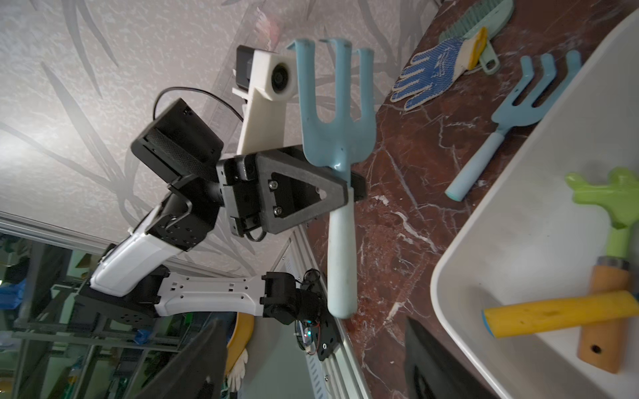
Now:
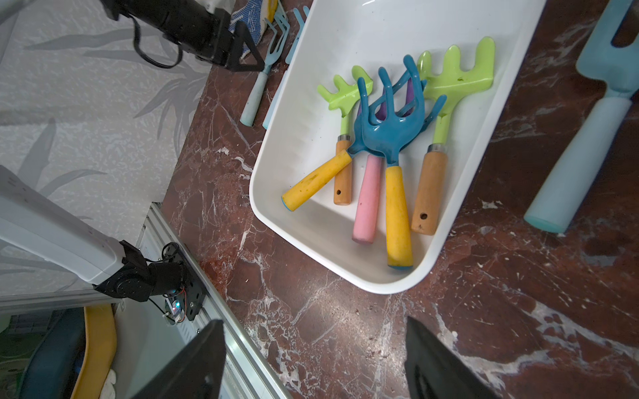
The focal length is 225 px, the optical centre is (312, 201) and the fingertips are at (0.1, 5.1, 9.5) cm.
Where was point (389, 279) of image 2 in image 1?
out of view
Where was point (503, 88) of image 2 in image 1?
out of view
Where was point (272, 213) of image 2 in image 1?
[456, 319]
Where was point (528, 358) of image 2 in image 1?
out of view
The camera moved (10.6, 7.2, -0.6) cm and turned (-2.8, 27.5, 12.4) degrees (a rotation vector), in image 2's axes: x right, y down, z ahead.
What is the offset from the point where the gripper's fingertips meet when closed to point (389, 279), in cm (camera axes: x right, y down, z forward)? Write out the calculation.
In image 1: out of view, so can't triangulate
Depth ~ 20.4 cm
Right of the camera ~ 7.0 cm
Down from the camera ~ 6.6 cm
From the fingertips = (right, down, depth) - fingertips = (7.0, 6.6, 20.4) - (0.1, 5.1, 9.5) = (6.9, 1.5, 10.9) cm
Is that point where the fingertips would close? no
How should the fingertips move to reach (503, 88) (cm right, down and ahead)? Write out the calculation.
In image 1: out of view, so can't triangulate
Depth ~ 16.5 cm
Right of the camera ~ 14.1 cm
Down from the camera ~ -7.8 cm
From the fingertips = (right, down, depth) - fingertips = (14.1, -7.8, 16.5) - (0.1, 5.1, 9.5) = (14.0, -12.9, 7.0) cm
Is that point where the fingertips would close? no
